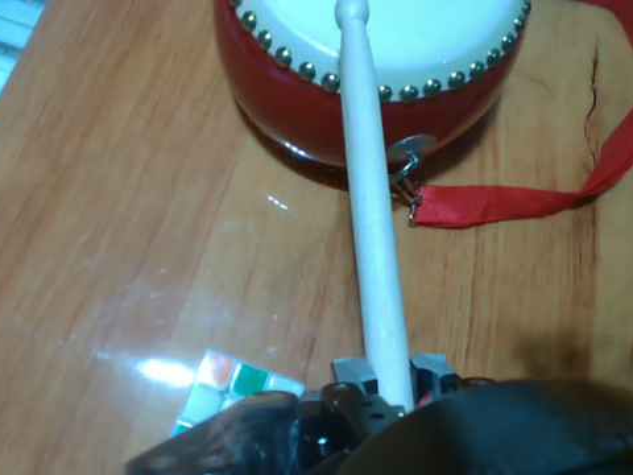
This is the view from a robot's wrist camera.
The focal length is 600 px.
Input: The point at (165, 127) to the point at (267, 169), how far? Give it in centimeters. Round it.
Output: About 7 centimetres.
Input: Estimate the real-world distance between the point at (546, 62) and the point at (226, 195). Give it in centimeters. Round it.
Output: About 25 centimetres, straight-line.
Input: Let me know the depth of the point at (226, 195). Give it in centimeters. Round it.
Output: Close to 38 centimetres.
Input: which is nearer, the point at (116, 132) or the point at (285, 116)
Output: Looks like the point at (285, 116).
Input: Depth-wise, which is further back, the point at (267, 169) or the point at (389, 259)?
Output: The point at (267, 169), it's more distant.
Input: What depth would a depth sensor at the camera report for the point at (165, 127)? Give it in centimeters. Round it.
Output: Its depth is about 39 centimetres.
